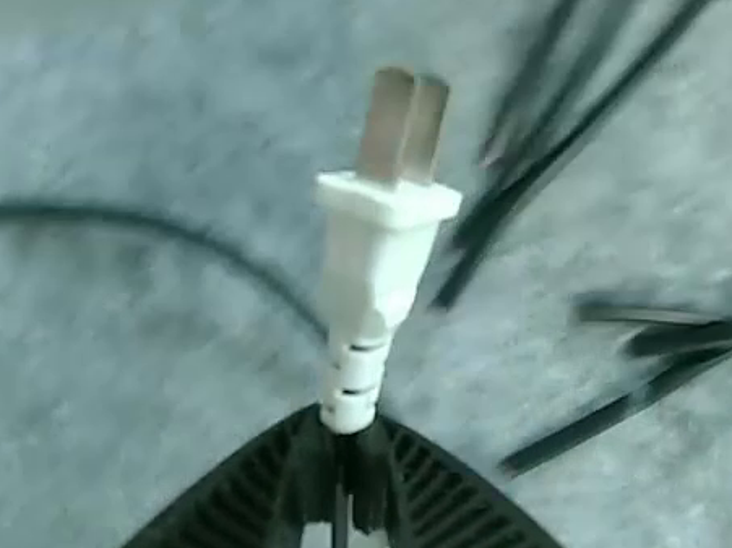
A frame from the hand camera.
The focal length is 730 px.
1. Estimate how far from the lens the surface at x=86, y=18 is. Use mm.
It's 173 millimeters away.
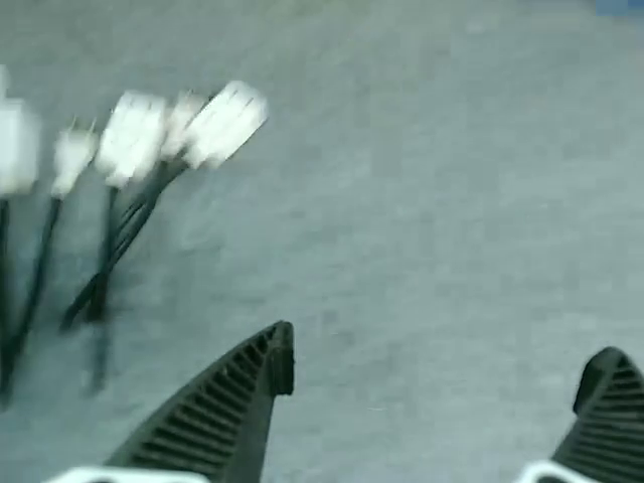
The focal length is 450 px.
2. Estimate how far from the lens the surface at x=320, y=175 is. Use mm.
It's 289 millimeters away.
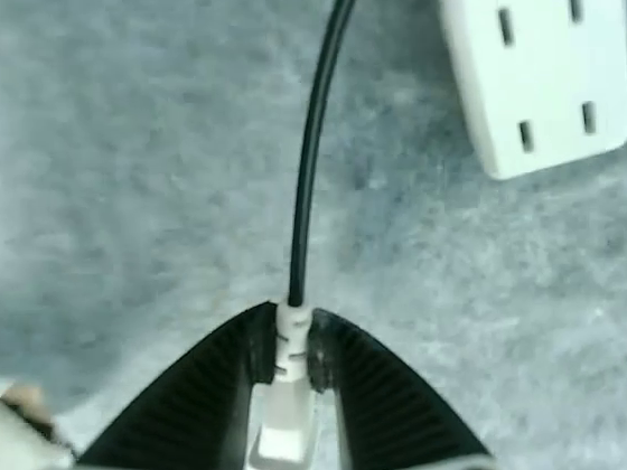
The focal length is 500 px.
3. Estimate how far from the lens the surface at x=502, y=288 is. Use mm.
It's 145 millimeters away.
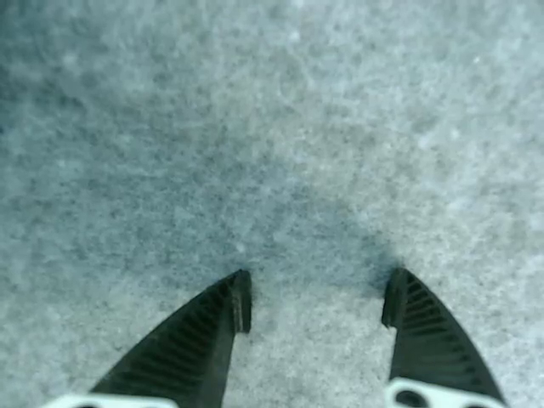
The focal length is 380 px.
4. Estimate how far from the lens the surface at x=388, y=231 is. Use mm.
It's 111 millimeters away.
